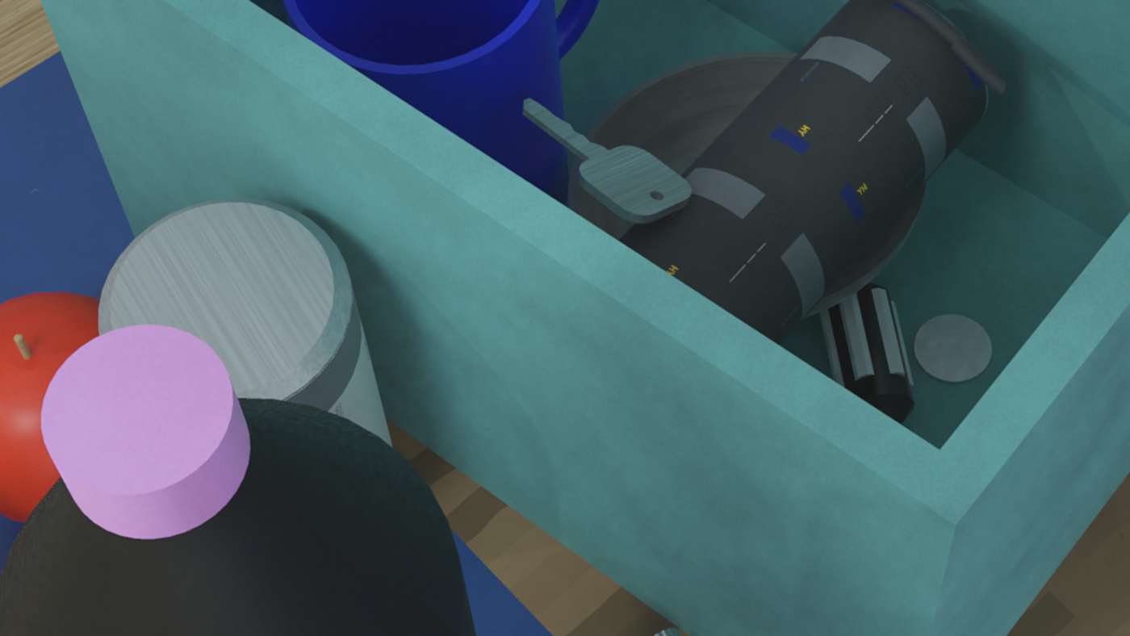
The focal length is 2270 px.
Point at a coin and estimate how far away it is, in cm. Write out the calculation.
Location: (952, 349)
Edges: (913, 349), (992, 349)
Apparent size = 992 - 913 = 79 px
Real size ~ 2.4 cm
Depth = focal length * real size / apparent size = 2270 * 2.4 / 79 = 69.0 cm
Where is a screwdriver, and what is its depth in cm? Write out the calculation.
Location: (870, 351)
Edges: (831, 365), (904, 348)
Apparent size = sqrt((904 - 831)**2 + (365 - 348)**2) = 75 px
Real size ~ 2.2 cm
Depth = focal length * real size / apparent size = 2270 * 2.2 / 75 = 66.6 cm
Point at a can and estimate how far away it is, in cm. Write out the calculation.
Location: (817, 166)
Edges: (745, 108), (882, 229)
Apparent size = sqrt((882 - 745)**2 + (229 - 108)**2) = 183 px
Real size ~ 5.2 cm
Depth = focal length * real size / apparent size = 2270 * 5.2 / 183 = 64.5 cm
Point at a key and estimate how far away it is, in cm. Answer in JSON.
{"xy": [617, 172], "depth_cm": 62.1}
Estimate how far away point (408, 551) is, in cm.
40.7
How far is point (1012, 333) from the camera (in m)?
0.70
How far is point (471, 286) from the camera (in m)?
0.57
